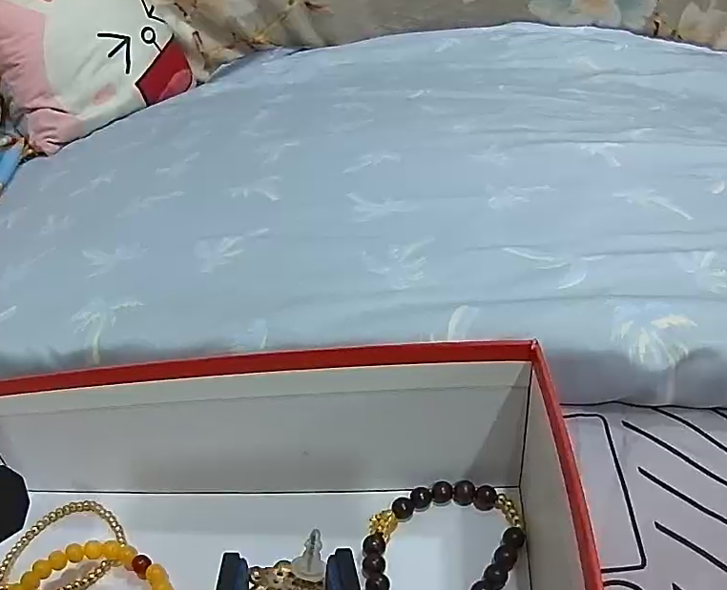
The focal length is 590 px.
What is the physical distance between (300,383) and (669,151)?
0.395 metres

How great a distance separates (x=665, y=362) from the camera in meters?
0.218

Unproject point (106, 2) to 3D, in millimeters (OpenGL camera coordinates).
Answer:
(-365, 474, -772)

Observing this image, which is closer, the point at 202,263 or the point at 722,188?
the point at 202,263

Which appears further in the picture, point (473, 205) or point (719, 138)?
point (719, 138)

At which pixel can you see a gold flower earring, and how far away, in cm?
(285, 588), 12.0 cm

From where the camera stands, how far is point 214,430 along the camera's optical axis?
0.662 feet

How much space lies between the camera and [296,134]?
533mm

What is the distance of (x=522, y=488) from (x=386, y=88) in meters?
0.566

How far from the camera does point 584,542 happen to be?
0.382 feet

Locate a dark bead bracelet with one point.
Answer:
(500,562)

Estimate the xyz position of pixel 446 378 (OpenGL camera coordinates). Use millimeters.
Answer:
(26, -26, -186)

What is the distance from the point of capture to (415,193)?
1.231ft

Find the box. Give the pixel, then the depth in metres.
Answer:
(247, 364), 0.190 metres

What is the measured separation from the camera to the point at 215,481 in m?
0.214

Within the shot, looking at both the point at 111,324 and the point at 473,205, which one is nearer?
the point at 111,324

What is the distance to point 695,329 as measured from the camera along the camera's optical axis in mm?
223

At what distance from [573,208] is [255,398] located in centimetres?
23.4

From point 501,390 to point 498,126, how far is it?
0.371 meters

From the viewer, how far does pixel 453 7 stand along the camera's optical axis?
88.4cm
